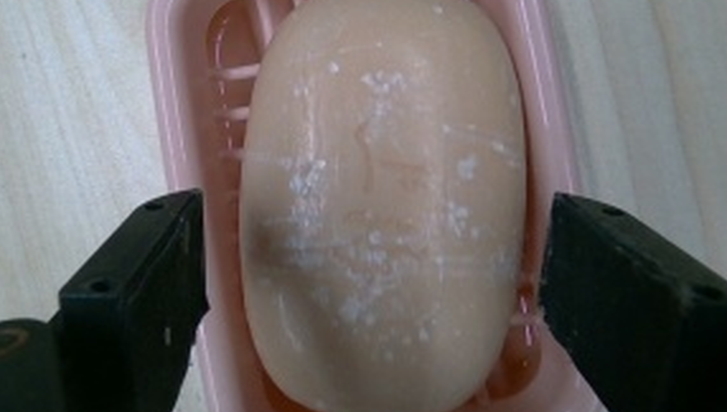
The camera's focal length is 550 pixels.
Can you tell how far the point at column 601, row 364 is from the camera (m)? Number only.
0.079
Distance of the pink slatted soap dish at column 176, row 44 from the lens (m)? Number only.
0.115
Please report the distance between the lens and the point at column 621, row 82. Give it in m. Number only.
0.151
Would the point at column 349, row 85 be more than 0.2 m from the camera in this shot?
No
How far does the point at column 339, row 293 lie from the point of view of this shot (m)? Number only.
0.091
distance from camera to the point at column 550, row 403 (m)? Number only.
0.121
